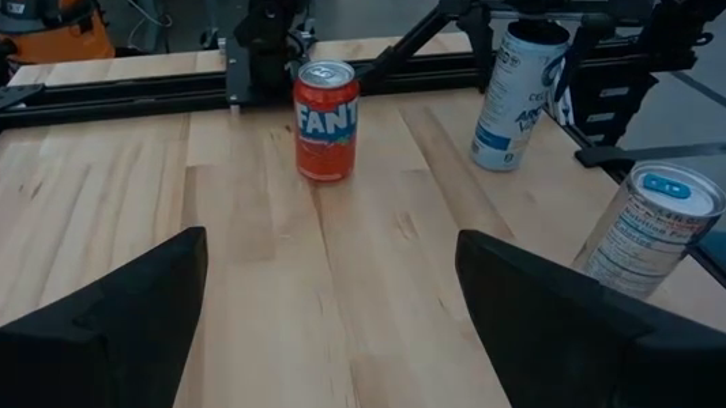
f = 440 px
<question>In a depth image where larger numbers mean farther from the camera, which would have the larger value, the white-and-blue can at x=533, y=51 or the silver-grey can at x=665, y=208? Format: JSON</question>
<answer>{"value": "the white-and-blue can"}</answer>
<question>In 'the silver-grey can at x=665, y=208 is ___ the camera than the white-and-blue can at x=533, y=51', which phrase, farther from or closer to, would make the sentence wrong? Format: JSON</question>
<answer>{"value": "farther from"}</answer>
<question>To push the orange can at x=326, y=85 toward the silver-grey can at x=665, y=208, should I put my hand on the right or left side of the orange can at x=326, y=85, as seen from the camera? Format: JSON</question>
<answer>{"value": "left"}</answer>
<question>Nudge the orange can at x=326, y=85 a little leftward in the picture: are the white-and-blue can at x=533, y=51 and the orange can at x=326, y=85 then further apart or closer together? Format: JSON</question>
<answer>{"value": "further apart"}</answer>
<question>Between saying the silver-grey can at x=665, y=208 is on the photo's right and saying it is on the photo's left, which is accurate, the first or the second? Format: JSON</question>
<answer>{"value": "the first"}</answer>
